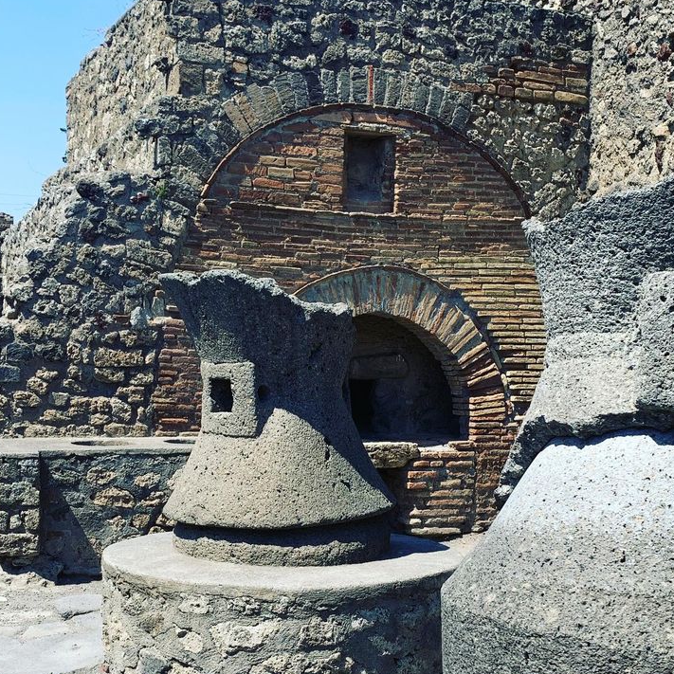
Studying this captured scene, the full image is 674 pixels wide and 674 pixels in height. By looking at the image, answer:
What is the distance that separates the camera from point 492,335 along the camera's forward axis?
8.63 m

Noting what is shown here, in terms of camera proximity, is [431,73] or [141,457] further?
[431,73]

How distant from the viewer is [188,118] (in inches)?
314

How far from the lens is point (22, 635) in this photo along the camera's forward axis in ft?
18.5

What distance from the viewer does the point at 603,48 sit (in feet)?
29.1

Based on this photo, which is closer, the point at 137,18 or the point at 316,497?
the point at 316,497

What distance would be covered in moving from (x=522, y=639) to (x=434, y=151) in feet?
21.5

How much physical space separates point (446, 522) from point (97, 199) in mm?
3611

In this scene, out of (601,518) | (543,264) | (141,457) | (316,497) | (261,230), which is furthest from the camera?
(261,230)

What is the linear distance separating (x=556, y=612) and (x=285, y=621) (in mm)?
1958

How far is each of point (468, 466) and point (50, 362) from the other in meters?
3.29

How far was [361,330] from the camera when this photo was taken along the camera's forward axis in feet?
29.1

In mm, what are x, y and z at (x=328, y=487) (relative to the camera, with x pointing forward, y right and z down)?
(4701, -37, 655)

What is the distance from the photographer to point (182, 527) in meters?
4.94

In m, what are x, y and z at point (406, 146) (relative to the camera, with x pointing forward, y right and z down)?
(8.57, 0.55, -1.52)

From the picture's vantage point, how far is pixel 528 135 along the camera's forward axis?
29.1 feet

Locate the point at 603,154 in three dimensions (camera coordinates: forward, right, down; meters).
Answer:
(8.86, 2.20, -1.51)

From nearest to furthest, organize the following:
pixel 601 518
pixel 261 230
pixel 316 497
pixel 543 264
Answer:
1. pixel 601 518
2. pixel 543 264
3. pixel 316 497
4. pixel 261 230

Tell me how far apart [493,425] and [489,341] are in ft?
2.19

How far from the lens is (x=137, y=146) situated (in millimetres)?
8278

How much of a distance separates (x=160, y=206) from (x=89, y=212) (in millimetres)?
514

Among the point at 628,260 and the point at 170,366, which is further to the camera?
the point at 170,366

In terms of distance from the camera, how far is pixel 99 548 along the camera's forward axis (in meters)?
6.87
